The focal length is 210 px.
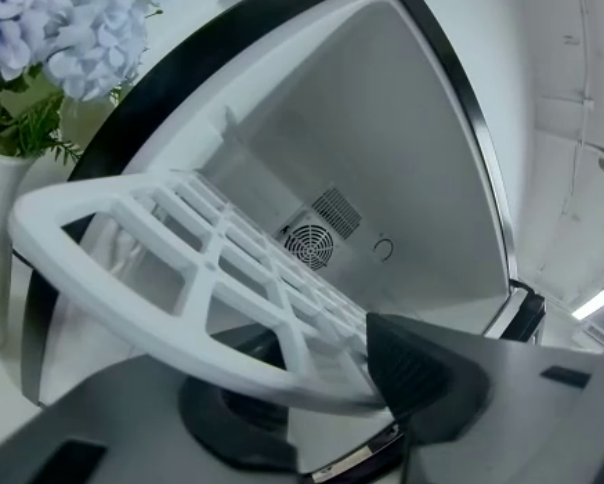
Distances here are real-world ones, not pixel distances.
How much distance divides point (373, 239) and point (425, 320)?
15.7 centimetres

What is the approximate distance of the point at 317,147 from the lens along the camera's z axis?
0.886 feet

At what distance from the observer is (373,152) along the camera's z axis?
19.4 centimetres

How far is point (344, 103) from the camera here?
15.6cm

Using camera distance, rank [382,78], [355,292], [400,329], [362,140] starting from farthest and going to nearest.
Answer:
1. [355,292]
2. [362,140]
3. [382,78]
4. [400,329]

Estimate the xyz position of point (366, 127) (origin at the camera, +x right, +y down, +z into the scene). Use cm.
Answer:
(5.8, -10.4, 16.7)

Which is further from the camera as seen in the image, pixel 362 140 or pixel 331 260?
pixel 331 260

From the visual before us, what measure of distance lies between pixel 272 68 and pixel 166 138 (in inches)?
2.30

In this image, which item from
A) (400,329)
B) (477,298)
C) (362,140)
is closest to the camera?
(400,329)

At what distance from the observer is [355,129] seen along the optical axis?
0.593 feet

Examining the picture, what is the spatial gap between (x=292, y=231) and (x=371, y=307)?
20.6 centimetres

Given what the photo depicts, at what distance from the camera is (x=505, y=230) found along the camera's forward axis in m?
0.14

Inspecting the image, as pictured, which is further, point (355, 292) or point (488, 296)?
point (355, 292)

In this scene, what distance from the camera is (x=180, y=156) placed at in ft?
0.35

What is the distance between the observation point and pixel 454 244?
21.3cm

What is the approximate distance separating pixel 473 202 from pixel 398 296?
0.24m

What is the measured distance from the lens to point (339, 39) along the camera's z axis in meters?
0.09

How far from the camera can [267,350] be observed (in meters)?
0.07

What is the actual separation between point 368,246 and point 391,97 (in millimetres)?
268

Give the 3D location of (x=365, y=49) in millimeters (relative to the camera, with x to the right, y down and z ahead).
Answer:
(36, -117, 91)

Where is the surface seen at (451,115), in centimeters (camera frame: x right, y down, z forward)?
(9.1, -7.7, 9.4)

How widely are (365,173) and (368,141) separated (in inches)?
2.66

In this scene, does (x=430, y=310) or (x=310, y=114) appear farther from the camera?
(x=430, y=310)
